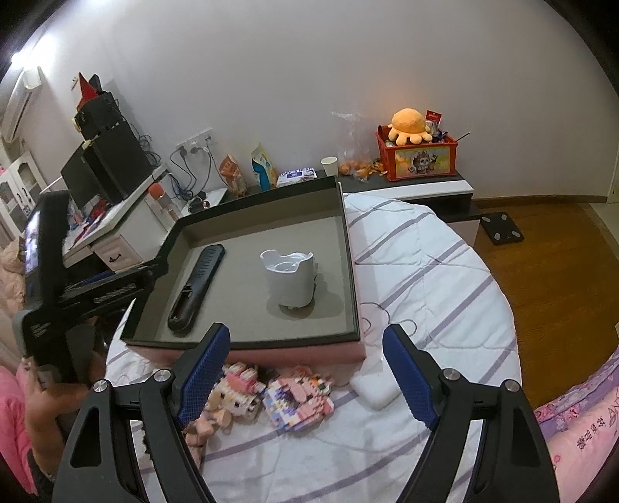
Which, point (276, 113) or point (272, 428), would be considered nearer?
point (272, 428)

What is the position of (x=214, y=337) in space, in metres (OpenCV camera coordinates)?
(-0.040, 0.033, 0.099)

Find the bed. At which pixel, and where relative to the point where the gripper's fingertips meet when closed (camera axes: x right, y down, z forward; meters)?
(426, 271), offset (0.131, -0.030, 0.108)

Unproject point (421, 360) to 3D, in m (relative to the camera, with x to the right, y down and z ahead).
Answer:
(0.045, 0.037, 0.080)

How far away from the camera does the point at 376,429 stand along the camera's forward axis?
153 millimetres

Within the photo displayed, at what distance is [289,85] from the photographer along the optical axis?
83.3 centimetres

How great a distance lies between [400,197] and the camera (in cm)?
84.0

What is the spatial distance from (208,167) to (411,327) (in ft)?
4.160

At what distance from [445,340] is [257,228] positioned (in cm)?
30.2

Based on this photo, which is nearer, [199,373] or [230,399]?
[199,373]

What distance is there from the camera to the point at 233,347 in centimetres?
18.8

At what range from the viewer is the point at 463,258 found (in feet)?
0.759

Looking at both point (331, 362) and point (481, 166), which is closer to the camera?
point (331, 362)

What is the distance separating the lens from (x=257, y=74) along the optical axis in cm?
79.4

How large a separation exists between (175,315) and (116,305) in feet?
0.511

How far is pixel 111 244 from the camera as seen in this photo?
0.848m

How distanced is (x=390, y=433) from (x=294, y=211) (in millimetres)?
308

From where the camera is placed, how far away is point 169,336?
0.905ft
